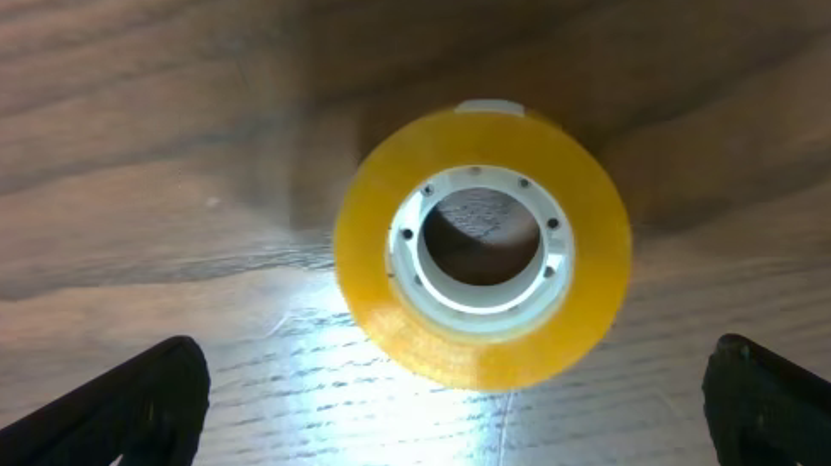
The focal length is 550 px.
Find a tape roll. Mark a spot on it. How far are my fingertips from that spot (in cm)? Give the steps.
Where the fingertips would meet: pixel (446, 382), depth: about 9.5 cm
Tape roll: pixel (489, 337), depth: about 10.7 cm
Ahead = object depth - fingertip depth = 10.7 - 9.5 = 1.2 cm
Right of the fingertips: about 0.8 cm
Down from the fingertips: about -0.4 cm
Total distance = sqrt(ahead^2 + right^2 + down^2) = sqrt(1.2^2 + 0.8^2 + (-0.4)^2) = 1.5 cm
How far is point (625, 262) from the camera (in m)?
0.100
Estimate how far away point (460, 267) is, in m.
0.122
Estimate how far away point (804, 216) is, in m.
0.114
